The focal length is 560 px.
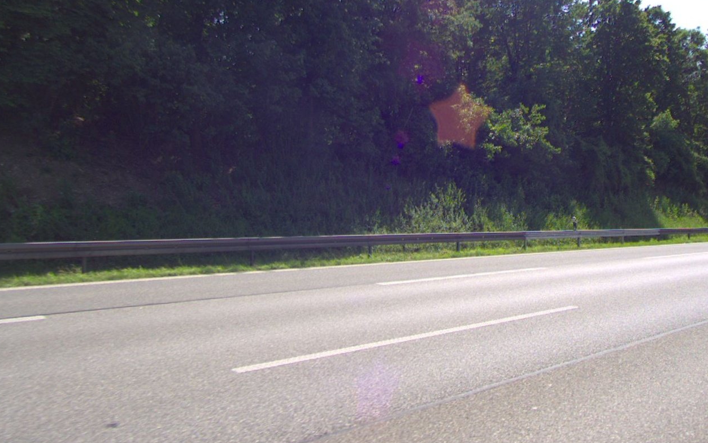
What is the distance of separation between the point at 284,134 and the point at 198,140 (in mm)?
3671

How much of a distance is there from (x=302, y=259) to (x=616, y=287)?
779 centimetres

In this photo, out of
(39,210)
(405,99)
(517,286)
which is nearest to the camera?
(517,286)

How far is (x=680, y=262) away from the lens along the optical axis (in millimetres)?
16357

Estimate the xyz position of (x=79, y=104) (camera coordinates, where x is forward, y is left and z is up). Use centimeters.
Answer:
(2118, 1018, 417)

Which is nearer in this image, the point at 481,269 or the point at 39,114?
the point at 481,269

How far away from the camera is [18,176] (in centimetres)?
1650

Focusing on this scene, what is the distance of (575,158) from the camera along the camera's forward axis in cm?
3573

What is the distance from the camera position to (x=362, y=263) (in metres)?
15.5

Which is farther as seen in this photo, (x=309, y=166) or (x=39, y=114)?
(x=309, y=166)

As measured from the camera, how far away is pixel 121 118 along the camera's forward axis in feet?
70.2

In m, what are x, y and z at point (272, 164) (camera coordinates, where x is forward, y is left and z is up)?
(22.25, 3.20, 2.14)

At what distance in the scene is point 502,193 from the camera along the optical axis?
29.7m

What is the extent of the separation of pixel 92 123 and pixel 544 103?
22239 millimetres

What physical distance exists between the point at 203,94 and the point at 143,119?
237 cm

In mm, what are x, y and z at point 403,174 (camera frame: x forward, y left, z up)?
(27794, -2447, 2256)

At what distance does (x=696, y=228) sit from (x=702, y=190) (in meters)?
20.4

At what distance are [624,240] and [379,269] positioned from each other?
18.0 meters

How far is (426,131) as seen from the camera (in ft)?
93.6

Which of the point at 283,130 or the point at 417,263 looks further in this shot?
the point at 283,130

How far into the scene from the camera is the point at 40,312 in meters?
8.05

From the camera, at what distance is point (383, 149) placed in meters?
27.6

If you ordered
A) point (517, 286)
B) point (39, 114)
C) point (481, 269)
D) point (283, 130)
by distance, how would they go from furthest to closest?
1. point (283, 130)
2. point (39, 114)
3. point (481, 269)
4. point (517, 286)
